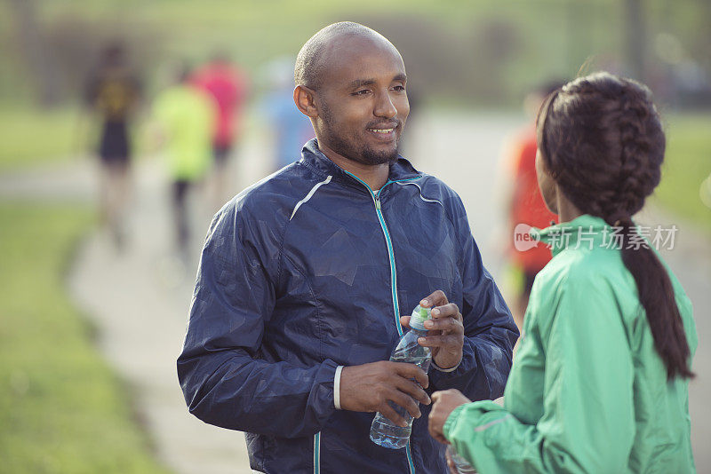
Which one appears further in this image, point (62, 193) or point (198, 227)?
point (62, 193)

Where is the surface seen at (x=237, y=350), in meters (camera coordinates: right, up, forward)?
(-0.33, -0.32, 2.62)

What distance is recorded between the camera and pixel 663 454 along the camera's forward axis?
2.09 meters

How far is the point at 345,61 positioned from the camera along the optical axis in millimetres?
2734

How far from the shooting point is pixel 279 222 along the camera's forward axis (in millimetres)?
2676

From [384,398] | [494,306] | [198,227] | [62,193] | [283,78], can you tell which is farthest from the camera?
[62,193]

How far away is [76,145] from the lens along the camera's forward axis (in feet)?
85.7

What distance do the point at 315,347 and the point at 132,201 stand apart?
14.2 meters

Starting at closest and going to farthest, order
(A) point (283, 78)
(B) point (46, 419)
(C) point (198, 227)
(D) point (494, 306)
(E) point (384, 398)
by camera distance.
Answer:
(E) point (384, 398), (D) point (494, 306), (B) point (46, 419), (A) point (283, 78), (C) point (198, 227)

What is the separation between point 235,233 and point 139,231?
37.3 feet

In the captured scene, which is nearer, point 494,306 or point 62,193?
point 494,306

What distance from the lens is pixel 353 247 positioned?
8.86 ft

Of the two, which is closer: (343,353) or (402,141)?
(343,353)

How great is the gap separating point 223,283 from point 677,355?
124cm

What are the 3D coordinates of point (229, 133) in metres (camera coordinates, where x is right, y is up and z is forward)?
(-1.93, 1.59, 14.27)

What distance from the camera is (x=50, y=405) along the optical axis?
253 inches

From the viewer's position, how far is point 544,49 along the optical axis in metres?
54.3

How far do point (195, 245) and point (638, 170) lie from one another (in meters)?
10.4

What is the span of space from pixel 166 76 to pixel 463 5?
5220 centimetres

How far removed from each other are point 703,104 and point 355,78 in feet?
127

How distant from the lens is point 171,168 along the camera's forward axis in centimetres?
1102

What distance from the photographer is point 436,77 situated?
174ft

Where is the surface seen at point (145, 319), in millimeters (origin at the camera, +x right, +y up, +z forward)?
(-2055, -813, 9086)
